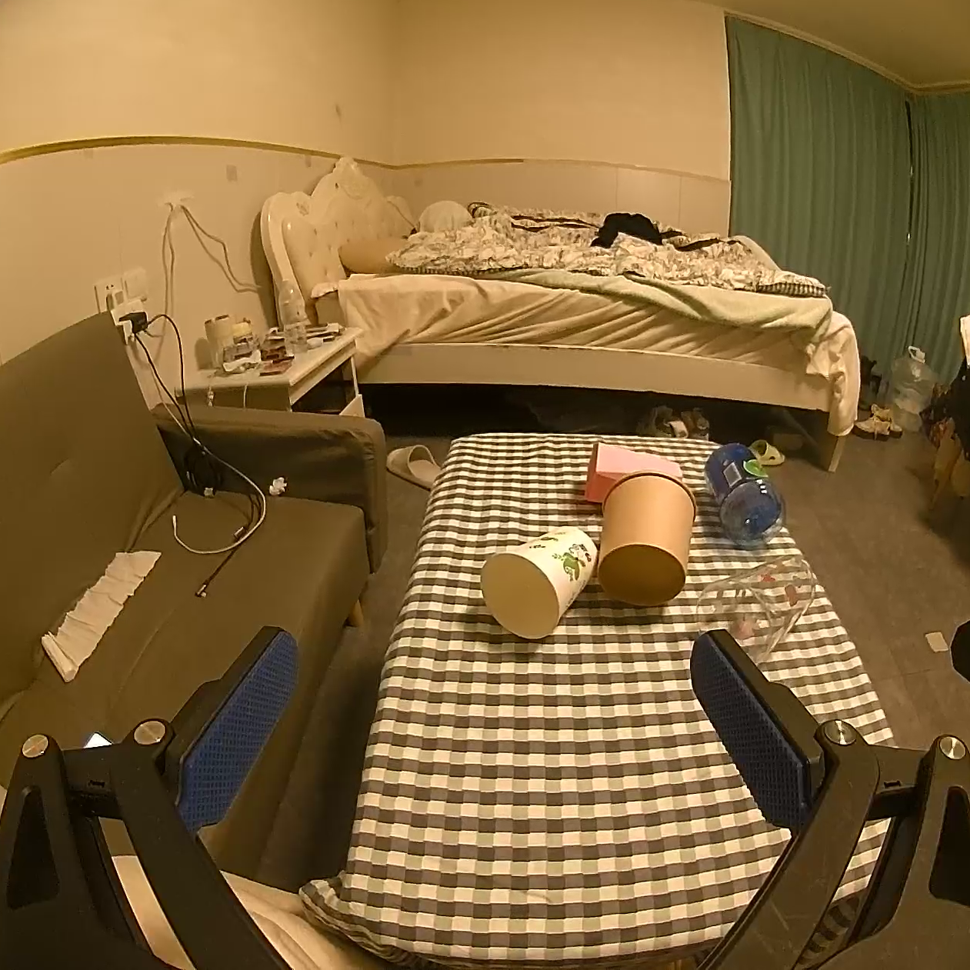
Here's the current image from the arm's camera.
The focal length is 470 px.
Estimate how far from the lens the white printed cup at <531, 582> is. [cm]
about 32.9 cm

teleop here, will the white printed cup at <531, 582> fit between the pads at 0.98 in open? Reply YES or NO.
NO

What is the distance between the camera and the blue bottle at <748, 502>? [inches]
about 16.4 in

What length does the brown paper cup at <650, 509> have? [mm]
about 115 mm

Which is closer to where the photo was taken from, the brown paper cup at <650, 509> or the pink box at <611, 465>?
the brown paper cup

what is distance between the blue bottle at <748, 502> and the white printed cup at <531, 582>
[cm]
about 24.7 cm

